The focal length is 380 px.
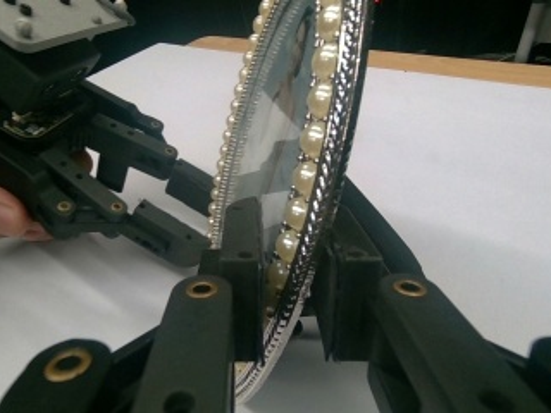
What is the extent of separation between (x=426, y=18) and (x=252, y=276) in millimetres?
1831

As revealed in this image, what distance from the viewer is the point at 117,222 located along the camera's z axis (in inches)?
6.88

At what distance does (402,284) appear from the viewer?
72 millimetres

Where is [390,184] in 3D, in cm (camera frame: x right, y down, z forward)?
(8.1, -1.5, 27.1)

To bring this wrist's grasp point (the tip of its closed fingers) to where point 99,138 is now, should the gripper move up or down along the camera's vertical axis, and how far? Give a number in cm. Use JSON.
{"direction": "up", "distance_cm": 4.4}

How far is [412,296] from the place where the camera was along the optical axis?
6.8cm

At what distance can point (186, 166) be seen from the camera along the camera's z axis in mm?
218

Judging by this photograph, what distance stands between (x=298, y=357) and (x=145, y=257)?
119 mm

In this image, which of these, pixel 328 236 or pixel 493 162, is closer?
pixel 328 236

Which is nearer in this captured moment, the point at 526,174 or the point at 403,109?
the point at 526,174

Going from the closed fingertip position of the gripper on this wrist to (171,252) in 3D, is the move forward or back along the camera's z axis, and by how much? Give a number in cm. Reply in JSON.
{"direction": "forward", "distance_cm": 6.9}

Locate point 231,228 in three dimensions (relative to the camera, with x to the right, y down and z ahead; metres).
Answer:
(-0.010, 0.005, 0.088)

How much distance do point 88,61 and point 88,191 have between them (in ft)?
0.206

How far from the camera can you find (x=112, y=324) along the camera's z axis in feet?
0.670

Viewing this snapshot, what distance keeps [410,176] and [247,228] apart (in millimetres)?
216

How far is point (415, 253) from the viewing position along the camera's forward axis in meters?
0.222

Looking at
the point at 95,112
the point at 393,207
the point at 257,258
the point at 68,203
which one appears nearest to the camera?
the point at 257,258

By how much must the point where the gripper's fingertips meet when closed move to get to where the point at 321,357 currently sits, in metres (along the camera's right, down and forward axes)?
(0.020, 0.066, 0.068)

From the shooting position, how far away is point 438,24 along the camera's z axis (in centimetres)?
160.0

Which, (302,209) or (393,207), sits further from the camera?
(393,207)

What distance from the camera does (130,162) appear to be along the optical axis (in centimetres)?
21.2

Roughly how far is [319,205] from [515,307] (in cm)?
16.6

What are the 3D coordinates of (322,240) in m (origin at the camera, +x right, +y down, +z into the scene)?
(0.010, 0.007, 0.080)

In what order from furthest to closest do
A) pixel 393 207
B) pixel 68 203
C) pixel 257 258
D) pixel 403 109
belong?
pixel 403 109, pixel 393 207, pixel 68 203, pixel 257 258

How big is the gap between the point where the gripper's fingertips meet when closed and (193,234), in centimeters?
8.3

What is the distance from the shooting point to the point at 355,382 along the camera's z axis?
0.170 metres

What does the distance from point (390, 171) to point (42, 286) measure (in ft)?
0.825
